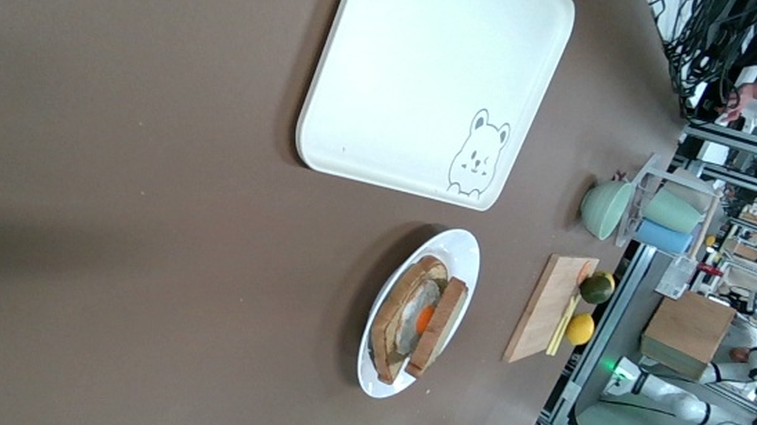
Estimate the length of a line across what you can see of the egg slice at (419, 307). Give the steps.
Real span: about 8.9 cm
Opposite edges: (398, 351), (433, 281)
Span in the image = sqrt((433 - 398)^2 + (351 - 281)^2) = 78 px
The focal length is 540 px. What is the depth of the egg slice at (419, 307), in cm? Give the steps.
Distance = focal length * real span / span in the image = 540 * 8.9 / 78 = 61.6 cm
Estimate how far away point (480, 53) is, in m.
0.536
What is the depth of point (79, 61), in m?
0.272
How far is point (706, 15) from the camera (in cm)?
105.3
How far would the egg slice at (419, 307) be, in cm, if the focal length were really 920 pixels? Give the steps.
Distance = focal length * real span / span in the image = 920 * 8.9 / 78 = 105.0 cm
